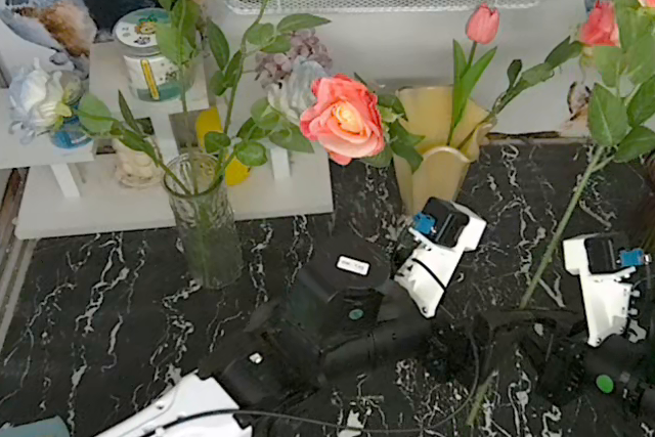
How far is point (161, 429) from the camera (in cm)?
50.3
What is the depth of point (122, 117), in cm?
89.0
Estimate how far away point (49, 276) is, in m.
1.089
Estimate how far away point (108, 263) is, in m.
1.104
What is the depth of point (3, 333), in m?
1.039
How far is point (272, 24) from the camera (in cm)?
84.5
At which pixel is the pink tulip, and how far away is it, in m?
(481, 25), 0.905 m
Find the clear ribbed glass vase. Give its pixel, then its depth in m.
(213, 251), 1.011 m
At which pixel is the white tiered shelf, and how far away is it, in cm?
(148, 137), 109.7 cm
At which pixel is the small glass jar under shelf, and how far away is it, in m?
(131, 170), 1.180 m
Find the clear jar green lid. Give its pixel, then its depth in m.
(147, 71), 0.934 m
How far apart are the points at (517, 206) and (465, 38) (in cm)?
33.5
